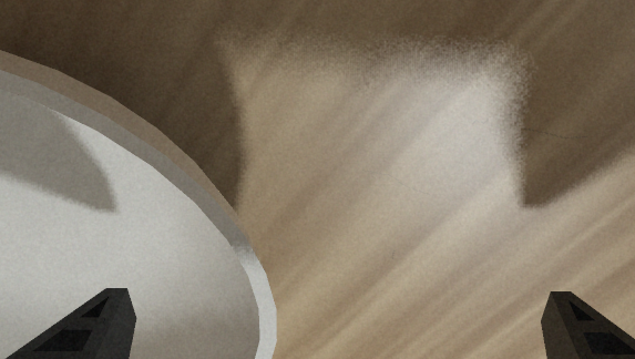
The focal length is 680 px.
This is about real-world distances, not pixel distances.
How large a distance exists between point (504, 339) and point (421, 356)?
0.021m

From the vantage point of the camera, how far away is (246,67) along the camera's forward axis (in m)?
0.118

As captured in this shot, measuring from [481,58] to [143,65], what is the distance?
57mm

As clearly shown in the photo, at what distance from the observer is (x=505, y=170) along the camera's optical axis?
0.421 ft

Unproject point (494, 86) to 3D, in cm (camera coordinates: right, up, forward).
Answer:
(3.1, 1.6, 11.7)

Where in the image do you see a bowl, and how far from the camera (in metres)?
(57, 236), 0.142 metres

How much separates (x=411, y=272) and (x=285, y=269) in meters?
0.028

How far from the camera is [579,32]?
109 millimetres

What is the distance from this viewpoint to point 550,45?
4.37 inches

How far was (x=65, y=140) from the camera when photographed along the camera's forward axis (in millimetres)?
126

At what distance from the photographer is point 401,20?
0.110 meters

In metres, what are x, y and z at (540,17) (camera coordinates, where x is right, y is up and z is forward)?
(0.035, 0.026, 0.108)

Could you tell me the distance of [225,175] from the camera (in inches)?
5.27

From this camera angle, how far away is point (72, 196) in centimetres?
13.5
